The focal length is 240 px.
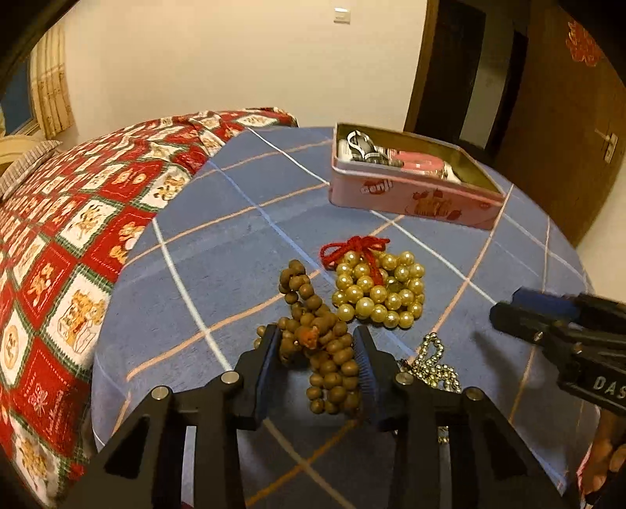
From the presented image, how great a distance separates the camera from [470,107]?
201.2 centimetres

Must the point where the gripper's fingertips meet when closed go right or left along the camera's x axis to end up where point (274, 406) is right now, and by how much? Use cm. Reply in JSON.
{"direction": "left", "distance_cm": 2.0}

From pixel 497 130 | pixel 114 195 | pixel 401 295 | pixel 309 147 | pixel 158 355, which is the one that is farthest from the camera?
pixel 497 130

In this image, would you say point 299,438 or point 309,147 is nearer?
point 299,438

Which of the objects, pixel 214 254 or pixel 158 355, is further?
pixel 214 254

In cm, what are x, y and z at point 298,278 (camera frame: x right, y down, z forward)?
(-0.8, 0.4, 12.2)

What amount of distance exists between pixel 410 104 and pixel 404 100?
0.044 meters

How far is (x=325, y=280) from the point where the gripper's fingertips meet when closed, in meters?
0.047

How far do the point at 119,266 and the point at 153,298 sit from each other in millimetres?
89

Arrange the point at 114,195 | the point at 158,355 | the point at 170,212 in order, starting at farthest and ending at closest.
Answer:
the point at 114,195 → the point at 170,212 → the point at 158,355

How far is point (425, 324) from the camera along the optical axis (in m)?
0.148

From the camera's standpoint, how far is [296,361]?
0.123m

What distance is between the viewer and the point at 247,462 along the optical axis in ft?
0.270

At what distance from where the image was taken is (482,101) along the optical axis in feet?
6.157

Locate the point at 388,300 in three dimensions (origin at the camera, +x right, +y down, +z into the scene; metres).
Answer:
(0.045, 0.019, 0.143)

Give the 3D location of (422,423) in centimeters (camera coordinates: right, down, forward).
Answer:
(3.0, 4.3, 5.3)

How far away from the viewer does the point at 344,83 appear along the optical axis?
104.5 cm

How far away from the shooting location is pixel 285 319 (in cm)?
12.0

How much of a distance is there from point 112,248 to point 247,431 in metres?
0.217

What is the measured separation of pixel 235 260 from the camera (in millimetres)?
167

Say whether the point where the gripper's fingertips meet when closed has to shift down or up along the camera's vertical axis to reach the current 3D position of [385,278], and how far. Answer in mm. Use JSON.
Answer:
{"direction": "up", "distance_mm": 29}

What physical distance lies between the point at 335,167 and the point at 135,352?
0.696 feet

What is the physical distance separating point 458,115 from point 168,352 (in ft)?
11.049

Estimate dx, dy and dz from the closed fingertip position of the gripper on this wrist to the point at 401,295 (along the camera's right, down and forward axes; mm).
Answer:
(55, -19, 16)

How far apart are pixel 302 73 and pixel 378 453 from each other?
1.524m

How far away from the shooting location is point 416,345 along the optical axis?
0.138 meters
